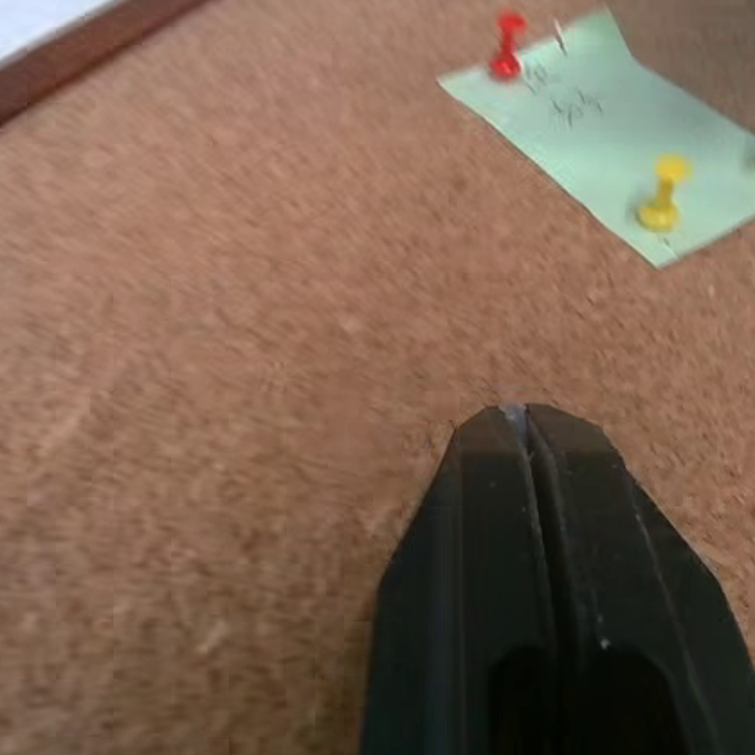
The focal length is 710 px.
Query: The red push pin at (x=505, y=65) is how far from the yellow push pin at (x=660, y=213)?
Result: The vector from the yellow push pin at (x=660, y=213) to the red push pin at (x=505, y=65) has a length of 6.2 centimeters.
